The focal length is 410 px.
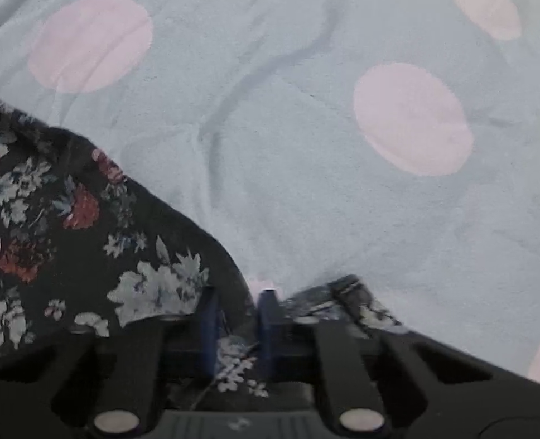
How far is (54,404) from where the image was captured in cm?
5.8

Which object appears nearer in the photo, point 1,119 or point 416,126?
point 1,119

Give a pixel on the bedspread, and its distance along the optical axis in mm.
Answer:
(359, 48), 218 mm

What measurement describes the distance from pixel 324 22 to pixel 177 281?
0.16 m

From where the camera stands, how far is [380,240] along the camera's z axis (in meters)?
0.19

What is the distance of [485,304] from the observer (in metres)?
0.18

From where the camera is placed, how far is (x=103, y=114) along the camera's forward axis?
0.618ft

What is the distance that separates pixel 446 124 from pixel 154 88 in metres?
0.15

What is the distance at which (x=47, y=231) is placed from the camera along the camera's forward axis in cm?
16.0

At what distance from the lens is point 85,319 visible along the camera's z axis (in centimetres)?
15.5

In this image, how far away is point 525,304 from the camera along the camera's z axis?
0.614ft

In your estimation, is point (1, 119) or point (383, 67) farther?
point (383, 67)

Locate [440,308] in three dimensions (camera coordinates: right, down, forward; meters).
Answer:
(0.080, 0.041, 0.181)

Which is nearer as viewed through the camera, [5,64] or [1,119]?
[1,119]

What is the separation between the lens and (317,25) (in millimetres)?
219

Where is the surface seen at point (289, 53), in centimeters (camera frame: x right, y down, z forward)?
(1.1, -8.8, 21.0)

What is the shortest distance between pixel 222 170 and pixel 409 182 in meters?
0.09
